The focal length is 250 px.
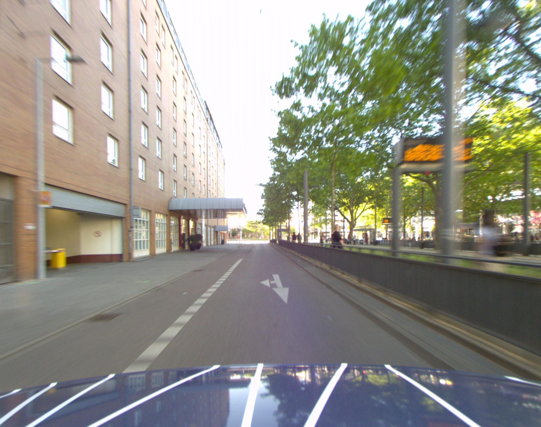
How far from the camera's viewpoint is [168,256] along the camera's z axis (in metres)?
20.5

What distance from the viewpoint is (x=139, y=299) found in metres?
6.92

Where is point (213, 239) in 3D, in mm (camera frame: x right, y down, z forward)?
(-11666, 5323, 49929)

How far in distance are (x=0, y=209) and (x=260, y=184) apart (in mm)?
15891

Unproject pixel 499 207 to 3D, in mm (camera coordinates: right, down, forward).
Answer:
(28789, -625, 32485)

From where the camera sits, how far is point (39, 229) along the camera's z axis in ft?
30.2

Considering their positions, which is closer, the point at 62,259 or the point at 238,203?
the point at 62,259

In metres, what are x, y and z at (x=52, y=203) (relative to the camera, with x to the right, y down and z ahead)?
(-9.40, -0.41, 10.41)

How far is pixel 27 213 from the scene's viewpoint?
9075 mm

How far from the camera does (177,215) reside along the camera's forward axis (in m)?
26.6

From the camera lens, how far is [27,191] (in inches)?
360

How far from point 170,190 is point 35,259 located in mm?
16244

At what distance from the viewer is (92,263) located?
1513 centimetres

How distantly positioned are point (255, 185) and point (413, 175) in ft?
53.9

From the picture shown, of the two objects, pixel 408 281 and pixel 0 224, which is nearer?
pixel 408 281

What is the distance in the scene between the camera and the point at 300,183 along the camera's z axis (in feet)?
68.6

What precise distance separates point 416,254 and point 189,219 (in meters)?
25.1

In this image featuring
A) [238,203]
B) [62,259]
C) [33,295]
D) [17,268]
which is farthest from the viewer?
[238,203]

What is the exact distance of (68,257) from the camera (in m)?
14.8

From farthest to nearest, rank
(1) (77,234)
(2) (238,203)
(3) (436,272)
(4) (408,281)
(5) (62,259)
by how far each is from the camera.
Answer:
(2) (238,203), (1) (77,234), (5) (62,259), (4) (408,281), (3) (436,272)

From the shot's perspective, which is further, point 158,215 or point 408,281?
point 158,215

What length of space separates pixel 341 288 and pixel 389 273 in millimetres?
2345

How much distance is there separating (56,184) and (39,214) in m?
1.81
